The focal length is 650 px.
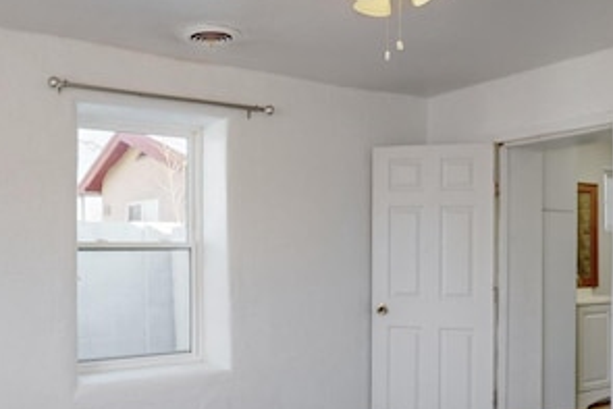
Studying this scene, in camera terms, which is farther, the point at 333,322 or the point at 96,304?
the point at 333,322

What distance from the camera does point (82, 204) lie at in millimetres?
3631

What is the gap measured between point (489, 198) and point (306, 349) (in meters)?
1.56

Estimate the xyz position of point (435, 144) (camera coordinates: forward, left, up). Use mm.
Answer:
(4733, -886, 412)

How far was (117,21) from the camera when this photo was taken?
3.13m

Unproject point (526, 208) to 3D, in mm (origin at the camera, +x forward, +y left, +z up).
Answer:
(4646, -1488, -41)

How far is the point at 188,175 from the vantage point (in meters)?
4.12

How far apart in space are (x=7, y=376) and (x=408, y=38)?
2.70 metres

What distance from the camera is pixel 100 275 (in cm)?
369

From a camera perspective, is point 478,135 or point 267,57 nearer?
point 267,57

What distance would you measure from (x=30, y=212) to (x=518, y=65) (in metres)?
2.95

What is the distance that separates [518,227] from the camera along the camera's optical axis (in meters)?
4.59

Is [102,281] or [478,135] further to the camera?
[478,135]

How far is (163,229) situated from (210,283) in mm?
452

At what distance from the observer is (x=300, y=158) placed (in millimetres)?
4262

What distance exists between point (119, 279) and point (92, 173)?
64 cm

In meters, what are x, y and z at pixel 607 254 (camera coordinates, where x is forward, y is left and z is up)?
(5.94, -2.59, -0.45)

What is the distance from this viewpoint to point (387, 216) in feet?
14.7

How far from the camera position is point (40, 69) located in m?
3.30

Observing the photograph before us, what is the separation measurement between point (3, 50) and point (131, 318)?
5.45 ft

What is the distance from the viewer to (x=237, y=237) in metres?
3.97
